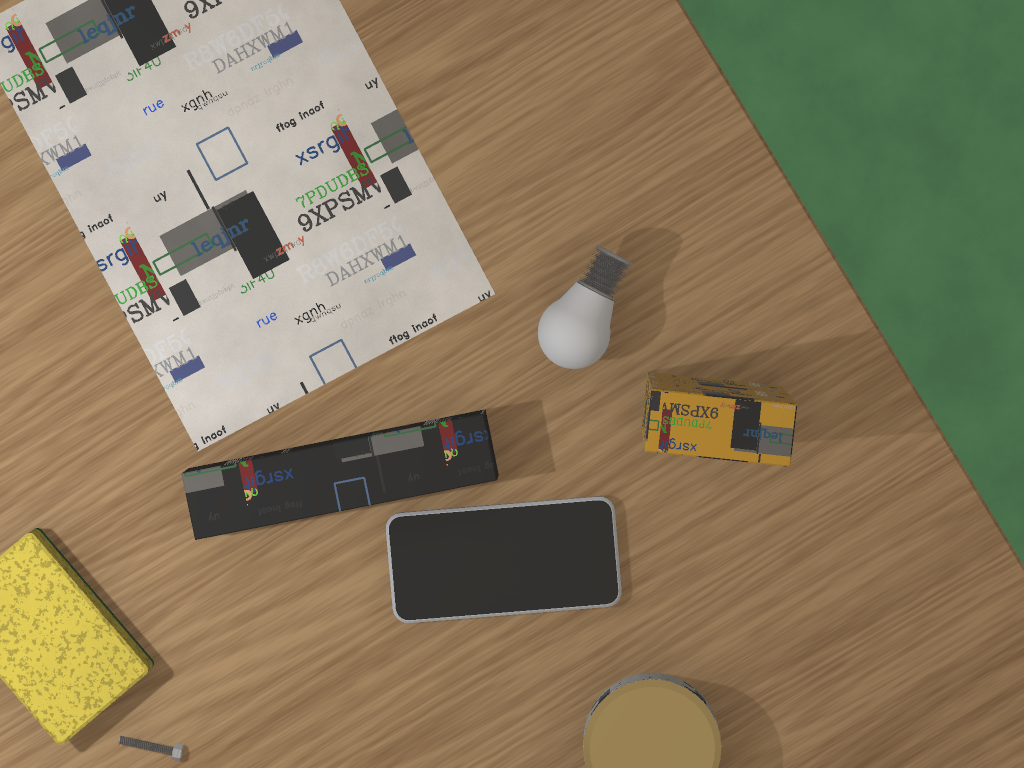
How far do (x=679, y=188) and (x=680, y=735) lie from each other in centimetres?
33.7

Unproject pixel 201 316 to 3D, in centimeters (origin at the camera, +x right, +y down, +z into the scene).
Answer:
(-19.3, -4.2, 212.6)

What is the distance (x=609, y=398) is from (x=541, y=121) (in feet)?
0.580

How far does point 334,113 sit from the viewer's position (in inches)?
83.31

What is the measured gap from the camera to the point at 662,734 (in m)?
2.100

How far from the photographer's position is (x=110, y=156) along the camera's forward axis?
2.121 metres

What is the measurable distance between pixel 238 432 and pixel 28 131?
0.747ft

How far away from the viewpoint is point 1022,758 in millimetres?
2131

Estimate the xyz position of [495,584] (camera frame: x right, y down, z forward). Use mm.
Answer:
(-10, 125, 2124)

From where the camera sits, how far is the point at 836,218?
2.753 m

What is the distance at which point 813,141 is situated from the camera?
9.020 feet

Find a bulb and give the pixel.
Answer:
(583,315)

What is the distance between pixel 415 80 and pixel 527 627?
34.7 centimetres

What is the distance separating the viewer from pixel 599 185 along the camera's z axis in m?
2.115

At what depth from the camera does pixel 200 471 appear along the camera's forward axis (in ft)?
6.869
